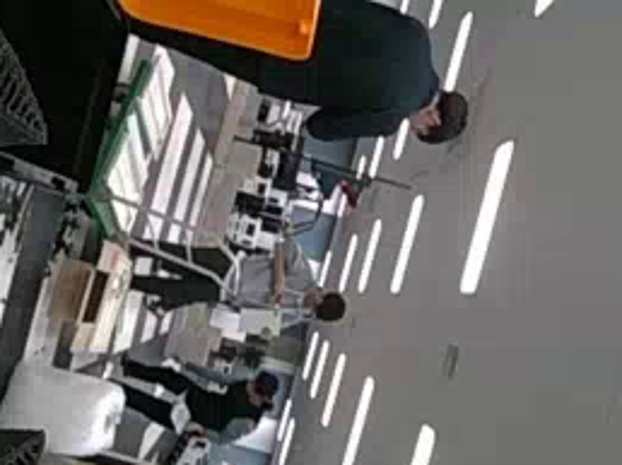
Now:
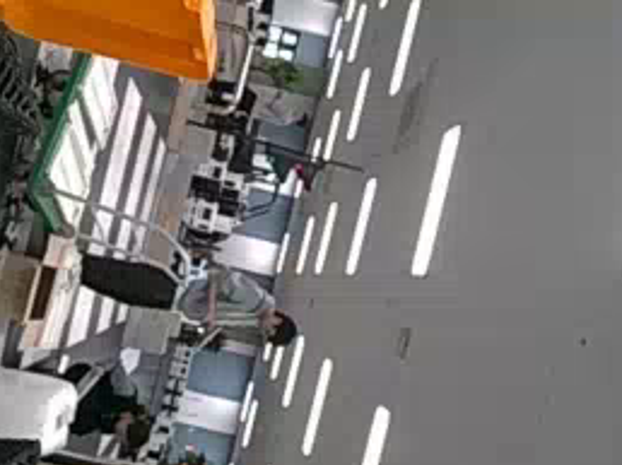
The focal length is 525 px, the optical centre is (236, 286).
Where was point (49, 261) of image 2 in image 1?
[102, 266]
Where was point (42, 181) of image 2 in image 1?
[100, 188]
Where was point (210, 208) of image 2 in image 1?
[254, 224]
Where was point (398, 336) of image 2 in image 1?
[445, 354]
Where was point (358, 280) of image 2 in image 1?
[402, 298]
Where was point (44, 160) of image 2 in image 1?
[103, 167]
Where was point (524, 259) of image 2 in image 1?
[582, 275]
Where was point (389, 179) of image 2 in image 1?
[436, 197]
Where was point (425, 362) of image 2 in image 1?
[474, 381]
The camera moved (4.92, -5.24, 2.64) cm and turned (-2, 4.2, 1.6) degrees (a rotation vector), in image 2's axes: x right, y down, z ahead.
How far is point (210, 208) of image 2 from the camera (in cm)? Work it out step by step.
Same point in image 1: (254, 224)
Lens distortion: small
Without the rotation = (254, 224) rotated by (2, -4.2, -1.6) degrees = (213, 205)
Disparity in x = 213 - 210 = 3 px, too small to triangulate
Estimated depth ≈ 944.7 cm
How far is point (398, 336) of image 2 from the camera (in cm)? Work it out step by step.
Same point in image 1: (445, 354)
Lens distortion: small
Without the rotation = (445, 354) rotated by (2, -4.2, -1.6) degrees = (402, 329)
Disparity in y = 329 - 336 = -7 px, too small to triangulate
Estimated depth ≈ 460.4 cm
